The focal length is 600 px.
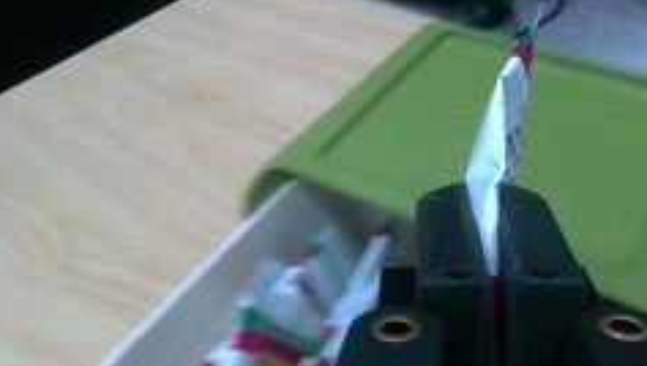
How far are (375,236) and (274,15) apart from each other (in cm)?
39.0

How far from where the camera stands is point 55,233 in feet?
1.287

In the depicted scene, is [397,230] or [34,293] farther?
[34,293]

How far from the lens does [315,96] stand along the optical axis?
0.471 meters

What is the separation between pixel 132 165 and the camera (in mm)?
434

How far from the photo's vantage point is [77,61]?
0.549m

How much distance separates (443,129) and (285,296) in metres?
0.088

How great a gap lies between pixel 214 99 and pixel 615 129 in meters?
0.334

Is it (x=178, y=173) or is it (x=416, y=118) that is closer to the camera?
(x=416, y=118)

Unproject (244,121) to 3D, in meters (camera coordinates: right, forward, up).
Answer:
(-0.056, 0.457, 0.045)

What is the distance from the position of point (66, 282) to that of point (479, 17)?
1426mm

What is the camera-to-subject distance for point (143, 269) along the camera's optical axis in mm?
361

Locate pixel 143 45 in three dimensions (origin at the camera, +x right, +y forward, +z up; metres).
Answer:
(-0.155, 0.559, 0.121)

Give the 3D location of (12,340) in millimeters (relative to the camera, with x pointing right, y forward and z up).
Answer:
(-161, 336, -83)

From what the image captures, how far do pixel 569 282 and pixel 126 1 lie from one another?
1093mm

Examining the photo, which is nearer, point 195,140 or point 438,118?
point 438,118

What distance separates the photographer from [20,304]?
353 millimetres

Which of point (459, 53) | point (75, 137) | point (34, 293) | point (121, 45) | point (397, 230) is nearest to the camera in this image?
point (397, 230)

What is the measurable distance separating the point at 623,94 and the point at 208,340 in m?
0.188

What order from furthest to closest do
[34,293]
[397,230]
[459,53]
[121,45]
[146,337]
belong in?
[121,45] → [34,293] → [459,53] → [397,230] → [146,337]

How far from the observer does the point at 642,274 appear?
0.528 ft

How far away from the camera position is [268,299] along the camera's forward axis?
20.0 centimetres

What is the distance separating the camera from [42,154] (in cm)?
45.5
